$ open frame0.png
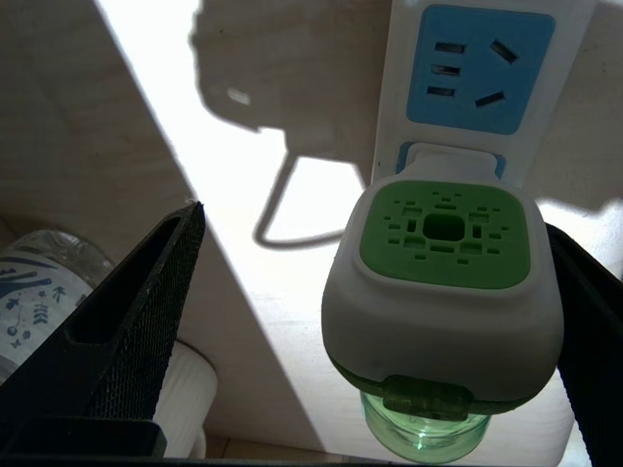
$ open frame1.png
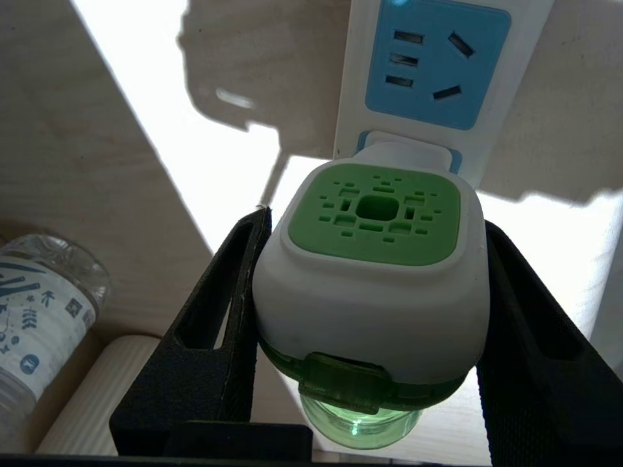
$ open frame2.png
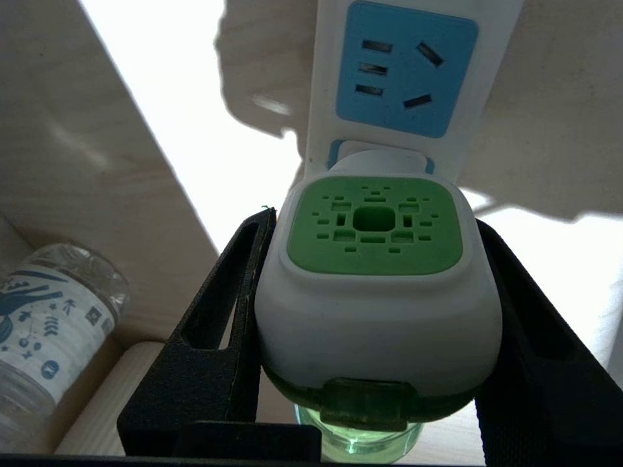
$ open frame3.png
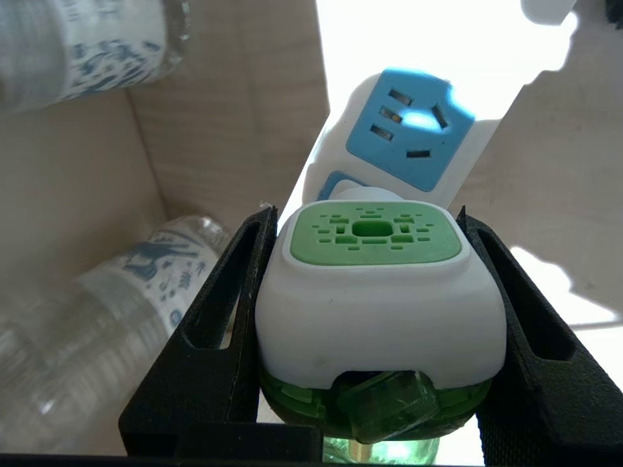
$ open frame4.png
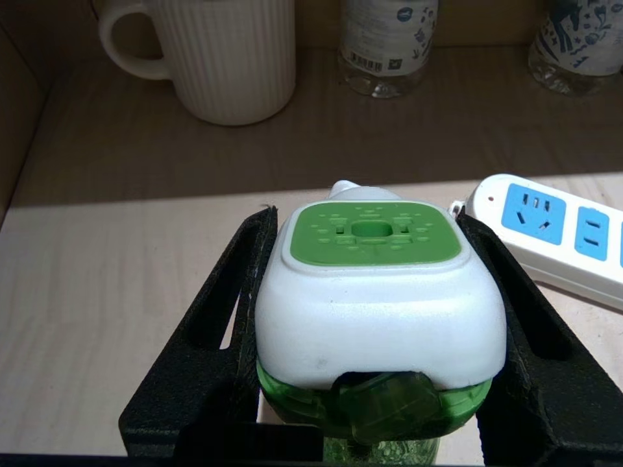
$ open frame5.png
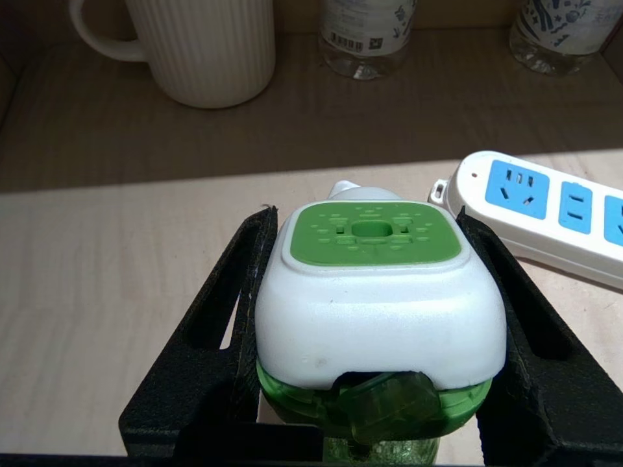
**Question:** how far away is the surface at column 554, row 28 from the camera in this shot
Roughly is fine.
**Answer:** Somewhere near 0.30 meters.

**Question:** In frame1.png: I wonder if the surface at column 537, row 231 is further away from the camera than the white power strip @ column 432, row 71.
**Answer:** Yep.

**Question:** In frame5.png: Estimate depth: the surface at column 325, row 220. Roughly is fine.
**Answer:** Looks like 0.09 meters.

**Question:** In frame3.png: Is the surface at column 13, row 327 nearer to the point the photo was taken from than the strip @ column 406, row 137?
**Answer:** Nope.

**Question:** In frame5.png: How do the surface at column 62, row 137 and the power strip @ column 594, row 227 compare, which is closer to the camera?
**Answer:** The power strip @ column 594, row 227 sits closer.

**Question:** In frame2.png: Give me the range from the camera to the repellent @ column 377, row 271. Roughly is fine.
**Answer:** Approximately 0.08 meters.

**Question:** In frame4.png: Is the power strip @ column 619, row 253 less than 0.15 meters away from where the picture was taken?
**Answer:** Nope.

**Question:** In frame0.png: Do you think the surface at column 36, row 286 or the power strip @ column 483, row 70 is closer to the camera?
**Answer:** It's the power strip @ column 483, row 70.

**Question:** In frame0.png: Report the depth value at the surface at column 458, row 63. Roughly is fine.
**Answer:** It's about 0.12 meters away.

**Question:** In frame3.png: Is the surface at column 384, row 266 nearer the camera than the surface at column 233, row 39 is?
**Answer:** Yep.

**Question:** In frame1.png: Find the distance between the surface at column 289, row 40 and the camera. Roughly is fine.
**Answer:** Looks like 0.15 meters.

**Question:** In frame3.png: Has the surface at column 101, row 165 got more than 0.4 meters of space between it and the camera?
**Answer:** Nope.

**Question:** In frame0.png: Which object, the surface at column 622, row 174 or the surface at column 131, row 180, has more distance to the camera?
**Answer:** That would be the surface at column 131, row 180.

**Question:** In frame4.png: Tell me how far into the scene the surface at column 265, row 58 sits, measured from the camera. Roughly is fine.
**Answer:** The depth is 0.28 meters.

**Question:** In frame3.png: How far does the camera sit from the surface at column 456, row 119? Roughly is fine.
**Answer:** About 0.12 meters.

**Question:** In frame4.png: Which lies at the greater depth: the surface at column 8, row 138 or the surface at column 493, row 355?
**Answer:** The surface at column 8, row 138 is the more distant one.

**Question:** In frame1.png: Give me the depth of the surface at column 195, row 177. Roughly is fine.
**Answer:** About 0.21 meters.

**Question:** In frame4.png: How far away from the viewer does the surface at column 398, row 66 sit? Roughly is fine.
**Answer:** 0.30 meters, roughly.

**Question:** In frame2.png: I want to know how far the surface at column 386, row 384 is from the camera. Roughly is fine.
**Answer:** The camera is 0.08 meters from the surface at column 386, row 384.

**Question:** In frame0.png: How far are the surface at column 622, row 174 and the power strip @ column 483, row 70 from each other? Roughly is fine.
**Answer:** Looks like 0.09 meters.

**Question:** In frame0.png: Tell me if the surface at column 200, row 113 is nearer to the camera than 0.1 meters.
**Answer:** Nope.

